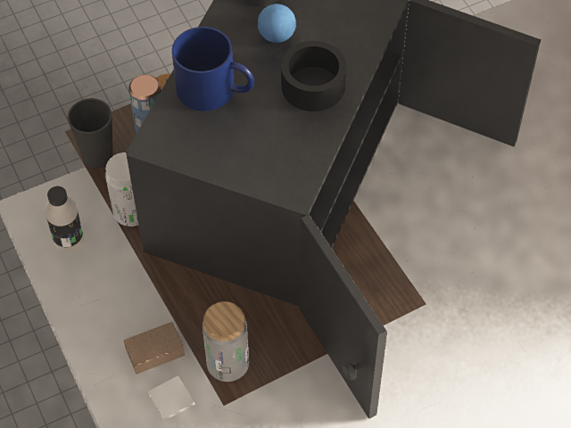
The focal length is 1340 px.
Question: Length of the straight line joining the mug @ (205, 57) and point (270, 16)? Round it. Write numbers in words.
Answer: twelve centimetres

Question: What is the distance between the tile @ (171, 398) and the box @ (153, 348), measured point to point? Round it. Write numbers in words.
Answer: eight centimetres

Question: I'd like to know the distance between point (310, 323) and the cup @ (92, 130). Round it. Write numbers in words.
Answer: fifty-two centimetres

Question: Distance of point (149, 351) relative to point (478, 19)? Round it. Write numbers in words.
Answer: seventy-three centimetres

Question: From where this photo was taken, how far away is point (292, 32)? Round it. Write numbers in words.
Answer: two hundred six centimetres

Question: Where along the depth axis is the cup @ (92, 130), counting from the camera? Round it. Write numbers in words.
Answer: two hundred twenty-eight centimetres

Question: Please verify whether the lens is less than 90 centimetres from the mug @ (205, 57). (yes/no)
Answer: no

